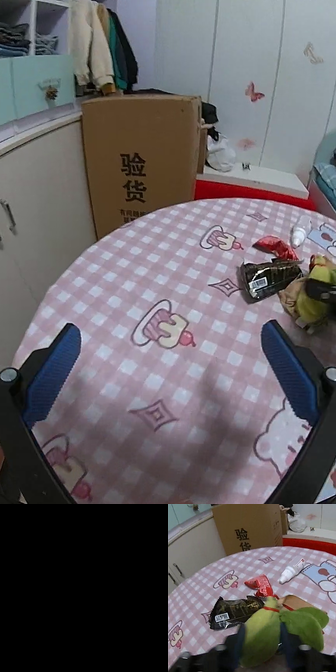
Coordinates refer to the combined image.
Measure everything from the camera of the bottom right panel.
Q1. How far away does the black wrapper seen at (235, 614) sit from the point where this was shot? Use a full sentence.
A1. The camera is separated from the black wrapper seen at (235, 614) by 15.3 centimetres.

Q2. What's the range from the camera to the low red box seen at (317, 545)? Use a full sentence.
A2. The distance from the camera to the low red box seen at (317, 545) is 94.4 centimetres.

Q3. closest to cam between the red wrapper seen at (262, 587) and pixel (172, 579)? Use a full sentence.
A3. Comparing the red wrapper seen at (262, 587) and pixel (172, 579), the smaller distance from the camera belongs to the red wrapper seen at (262, 587).

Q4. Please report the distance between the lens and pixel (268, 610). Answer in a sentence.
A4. The distance from the camera to pixel (268, 610) comes out to 11.7 centimetres.

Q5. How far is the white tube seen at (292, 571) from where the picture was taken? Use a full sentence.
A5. The distance between the lens and the white tube seen at (292, 571) is 18.3 centimetres.

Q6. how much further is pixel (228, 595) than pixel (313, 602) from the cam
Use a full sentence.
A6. How much farther pixel (228, 595) is than pixel (313, 602) from the camera: 4.8 centimetres.

